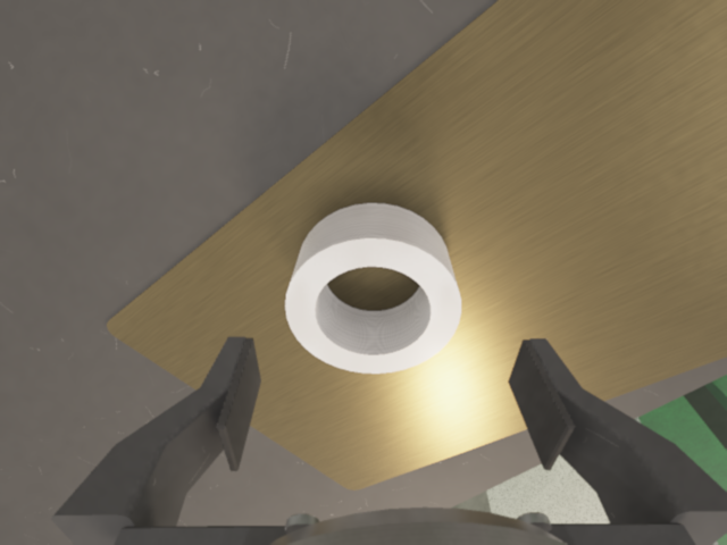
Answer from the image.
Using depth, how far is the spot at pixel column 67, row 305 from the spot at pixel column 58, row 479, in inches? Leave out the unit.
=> 12.7
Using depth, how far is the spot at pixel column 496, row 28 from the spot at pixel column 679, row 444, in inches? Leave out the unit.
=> 89.5
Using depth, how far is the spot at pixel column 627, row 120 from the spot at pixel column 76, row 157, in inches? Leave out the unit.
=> 13.4
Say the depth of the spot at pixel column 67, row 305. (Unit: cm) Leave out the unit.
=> 32.0
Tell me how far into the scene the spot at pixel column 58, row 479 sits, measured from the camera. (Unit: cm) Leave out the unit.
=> 48.8
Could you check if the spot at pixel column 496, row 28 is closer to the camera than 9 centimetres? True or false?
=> False.
